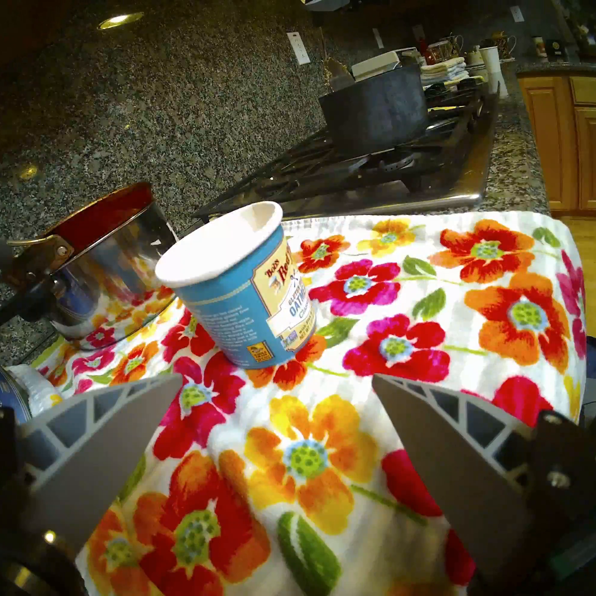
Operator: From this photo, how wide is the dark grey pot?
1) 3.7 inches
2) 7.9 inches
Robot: 1
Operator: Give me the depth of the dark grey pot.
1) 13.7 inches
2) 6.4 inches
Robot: 1
